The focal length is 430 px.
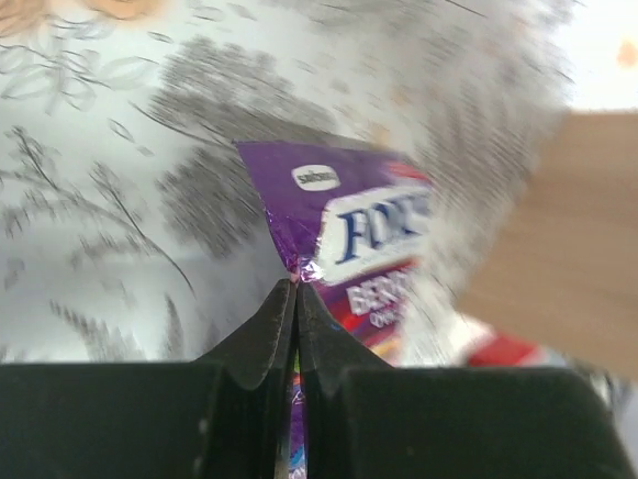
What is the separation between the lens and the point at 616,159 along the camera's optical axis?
1.031ft

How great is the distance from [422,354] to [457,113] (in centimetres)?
16.5

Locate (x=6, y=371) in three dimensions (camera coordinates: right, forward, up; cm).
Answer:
(-2.5, 3.3, -1.0)

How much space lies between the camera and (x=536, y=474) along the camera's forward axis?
0.097 feet

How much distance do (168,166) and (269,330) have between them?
0.321ft

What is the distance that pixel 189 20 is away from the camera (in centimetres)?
15.9

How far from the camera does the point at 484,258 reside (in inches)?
13.10

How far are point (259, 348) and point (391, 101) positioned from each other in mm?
186

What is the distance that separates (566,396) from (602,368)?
0.899 feet

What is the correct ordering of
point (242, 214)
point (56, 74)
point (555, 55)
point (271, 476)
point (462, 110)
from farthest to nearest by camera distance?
point (555, 55)
point (462, 110)
point (242, 214)
point (56, 74)
point (271, 476)

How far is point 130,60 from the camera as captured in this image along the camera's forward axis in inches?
5.88

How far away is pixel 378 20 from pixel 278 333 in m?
0.184

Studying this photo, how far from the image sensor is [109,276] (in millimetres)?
161

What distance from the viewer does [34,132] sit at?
136 mm

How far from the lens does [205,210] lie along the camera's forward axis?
0.180 metres

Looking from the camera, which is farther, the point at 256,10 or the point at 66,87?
the point at 256,10

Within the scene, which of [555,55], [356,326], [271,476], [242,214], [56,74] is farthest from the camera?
[555,55]

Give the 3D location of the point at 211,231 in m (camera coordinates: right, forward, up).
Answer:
(-0.046, 0.184, 0.004)

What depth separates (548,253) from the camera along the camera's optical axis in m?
0.309

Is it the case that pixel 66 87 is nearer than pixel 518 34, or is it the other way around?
pixel 66 87

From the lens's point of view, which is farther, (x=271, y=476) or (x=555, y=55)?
(x=555, y=55)

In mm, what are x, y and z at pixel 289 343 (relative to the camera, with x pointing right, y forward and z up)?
(-6, 91, -22)

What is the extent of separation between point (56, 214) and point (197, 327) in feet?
0.247
